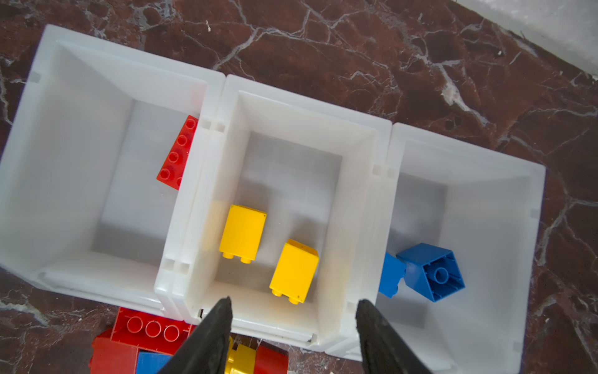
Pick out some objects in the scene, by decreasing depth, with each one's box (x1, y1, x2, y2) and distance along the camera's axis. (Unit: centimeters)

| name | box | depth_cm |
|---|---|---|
| white plastic bin | [156, 75, 392, 351] | 22.1 |
| red toy brick | [157, 115, 198, 190] | 19.1 |
| white plastic bin | [0, 26, 225, 318] | 18.8 |
| white plastic bin | [376, 124, 545, 374] | 18.7 |
| blue toy brick | [379, 253, 406, 298] | 18.7 |
| red toy brick | [111, 308, 195, 355] | 18.4 |
| blue toy brick | [397, 243, 465, 302] | 18.3 |
| yellow toy brick | [270, 240, 319, 304] | 18.2 |
| yellow toy brick | [220, 205, 267, 264] | 18.0 |

